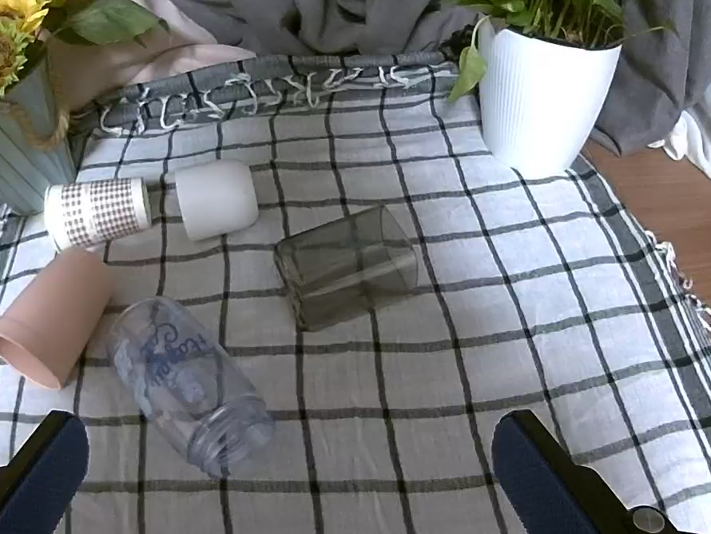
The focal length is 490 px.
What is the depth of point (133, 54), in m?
0.54
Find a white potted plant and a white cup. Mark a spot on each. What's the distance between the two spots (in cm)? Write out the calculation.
White potted plant: pixel (550, 84), depth ≈ 35.3 cm
White cup: pixel (214, 201), depth ≈ 40.7 cm
Gap in the image plane ≈ 30.1 cm
Depth gap = 40.7 - 35.3 = 5.4 cm
Straight-line distance = sqrt(gap in the image plane^2 + depth gap^2) = sqrt(30.1^2 + 5.4^2) = 30.6 cm
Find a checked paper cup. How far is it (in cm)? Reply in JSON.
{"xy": [96, 208], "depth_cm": 42.3}
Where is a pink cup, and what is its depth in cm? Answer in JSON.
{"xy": [52, 317], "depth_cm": 34.1}
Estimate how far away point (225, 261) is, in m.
0.43
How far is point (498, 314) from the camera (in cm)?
35.5
